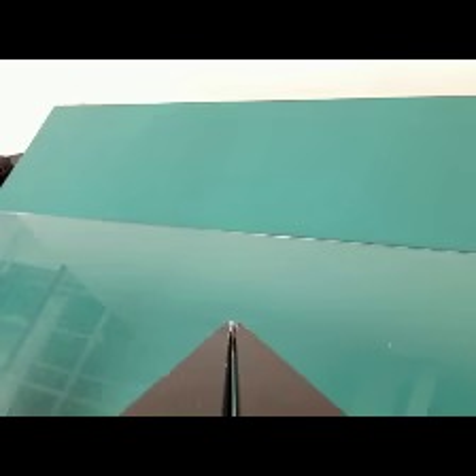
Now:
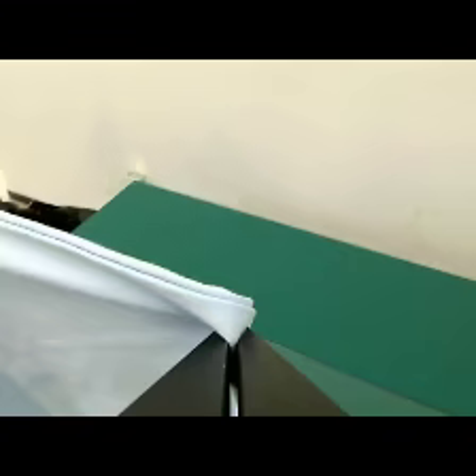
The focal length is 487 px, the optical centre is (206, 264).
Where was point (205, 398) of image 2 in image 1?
on the gripper
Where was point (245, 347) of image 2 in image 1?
on the gripper
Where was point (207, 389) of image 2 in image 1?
on the gripper
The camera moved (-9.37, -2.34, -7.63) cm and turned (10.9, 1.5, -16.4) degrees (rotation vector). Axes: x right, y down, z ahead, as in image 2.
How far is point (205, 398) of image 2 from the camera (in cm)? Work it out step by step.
In image 1: it moves with the camera, so can't triangulate
Depth by eye ≈ 11.1 cm
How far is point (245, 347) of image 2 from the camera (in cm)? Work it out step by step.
In image 1: it moves with the camera, so can't triangulate
Depth by eye ≈ 14.6 cm
